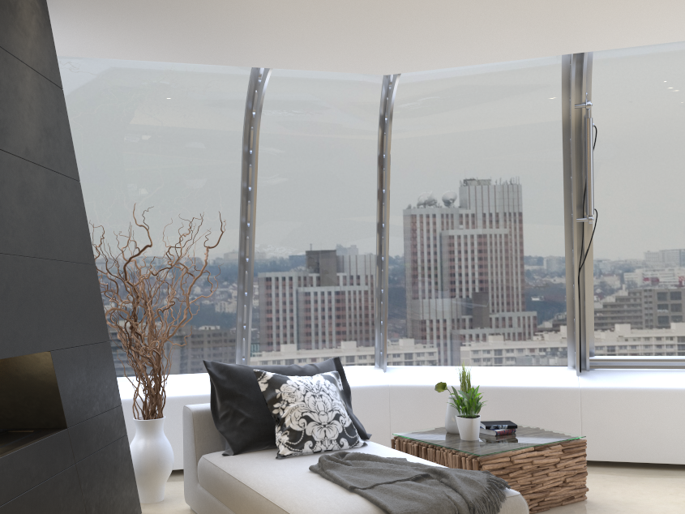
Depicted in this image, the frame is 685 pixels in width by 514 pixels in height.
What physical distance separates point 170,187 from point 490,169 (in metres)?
2.64

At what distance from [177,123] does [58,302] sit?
2529 mm

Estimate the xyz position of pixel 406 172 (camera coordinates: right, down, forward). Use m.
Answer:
(0.55, -0.73, 6.22)

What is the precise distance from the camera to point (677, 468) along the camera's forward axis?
5638 mm

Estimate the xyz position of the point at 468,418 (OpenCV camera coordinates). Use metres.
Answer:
(0.82, 1.06, 4.72)

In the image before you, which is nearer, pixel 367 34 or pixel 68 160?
pixel 68 160

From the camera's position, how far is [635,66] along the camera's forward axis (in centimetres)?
547

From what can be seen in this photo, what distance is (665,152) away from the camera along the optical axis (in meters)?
5.69

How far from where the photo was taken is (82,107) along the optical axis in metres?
5.41

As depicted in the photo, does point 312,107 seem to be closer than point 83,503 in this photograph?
No

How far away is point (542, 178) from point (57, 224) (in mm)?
3949

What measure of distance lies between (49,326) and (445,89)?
3728 millimetres

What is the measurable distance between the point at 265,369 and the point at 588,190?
2.86 meters

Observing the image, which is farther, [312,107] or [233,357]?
[233,357]

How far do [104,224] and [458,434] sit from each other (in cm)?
316

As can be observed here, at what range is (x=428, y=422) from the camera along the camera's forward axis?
6.05 metres

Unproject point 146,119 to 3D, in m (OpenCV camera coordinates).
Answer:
(-1.53, -1.07, 5.58)

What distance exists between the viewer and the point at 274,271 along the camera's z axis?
244 inches

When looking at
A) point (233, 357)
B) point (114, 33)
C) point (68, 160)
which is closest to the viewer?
point (68, 160)

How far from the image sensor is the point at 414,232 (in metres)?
6.33

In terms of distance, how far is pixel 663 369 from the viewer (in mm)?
6009

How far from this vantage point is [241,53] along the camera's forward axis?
4.45 meters

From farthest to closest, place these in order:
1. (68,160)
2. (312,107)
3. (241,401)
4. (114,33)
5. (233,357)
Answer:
(233,357) → (312,107) → (241,401) → (114,33) → (68,160)
